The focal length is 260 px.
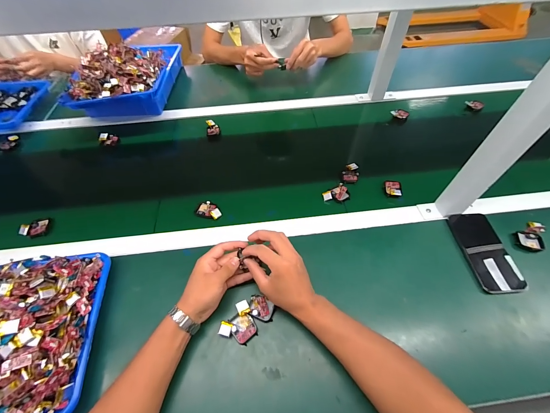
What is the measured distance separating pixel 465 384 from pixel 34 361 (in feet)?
2.04

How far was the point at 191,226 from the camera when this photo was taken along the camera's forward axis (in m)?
0.55

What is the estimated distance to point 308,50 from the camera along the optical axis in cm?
75.9

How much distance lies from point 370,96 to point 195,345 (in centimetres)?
78.0

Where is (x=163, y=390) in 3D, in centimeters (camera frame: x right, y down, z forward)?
(-15.4, 25.4, 35.3)

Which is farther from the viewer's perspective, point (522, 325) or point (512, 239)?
point (512, 239)

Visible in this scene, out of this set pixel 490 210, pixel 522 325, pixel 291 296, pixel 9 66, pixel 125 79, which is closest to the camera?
pixel 291 296

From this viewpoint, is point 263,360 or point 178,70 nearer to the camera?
point 263,360

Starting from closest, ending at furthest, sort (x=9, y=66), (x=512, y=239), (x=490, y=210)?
(x=512, y=239), (x=9, y=66), (x=490, y=210)

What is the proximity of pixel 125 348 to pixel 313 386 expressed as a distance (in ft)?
1.02

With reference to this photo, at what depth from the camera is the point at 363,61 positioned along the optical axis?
93.2 centimetres

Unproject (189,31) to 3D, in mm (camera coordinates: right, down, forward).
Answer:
(-708, -1449, 2117)

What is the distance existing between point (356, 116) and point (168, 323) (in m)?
0.80

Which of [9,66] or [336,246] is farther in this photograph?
[9,66]

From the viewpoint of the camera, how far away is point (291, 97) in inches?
33.58

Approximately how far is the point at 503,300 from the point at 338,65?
0.89m

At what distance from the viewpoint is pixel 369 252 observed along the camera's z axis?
48.2cm

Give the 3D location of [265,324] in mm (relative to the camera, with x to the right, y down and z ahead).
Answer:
(-16, 194, 421)

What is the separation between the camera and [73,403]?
0.34 m

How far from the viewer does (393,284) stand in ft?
1.49

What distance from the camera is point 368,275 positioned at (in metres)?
0.46

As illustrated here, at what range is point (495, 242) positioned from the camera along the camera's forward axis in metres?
0.49

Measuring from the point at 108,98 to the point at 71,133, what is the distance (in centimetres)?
71.0
